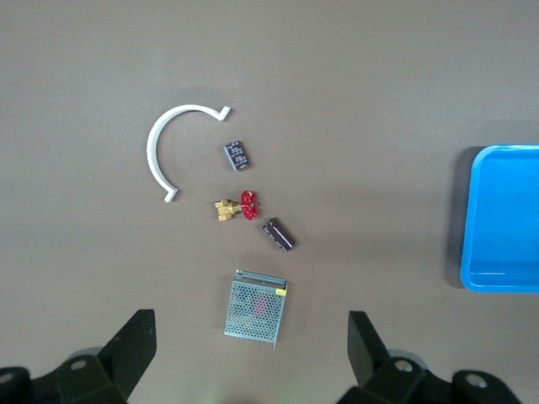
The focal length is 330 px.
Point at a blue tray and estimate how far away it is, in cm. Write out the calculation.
Pixel: (500, 252)
Endpoints: (499, 146), (499, 291)
Size in the image = 291 − 146 = 145 px
Actual size ≈ 26.2 cm
Distance = focal length × actual size ÷ size in the image = 330 × 26.2 ÷ 145 = 59.6 cm
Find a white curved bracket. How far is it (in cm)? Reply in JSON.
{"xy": [163, 119], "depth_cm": 56.0}
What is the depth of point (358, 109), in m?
0.57
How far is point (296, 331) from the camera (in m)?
0.64
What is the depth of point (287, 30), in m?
0.55
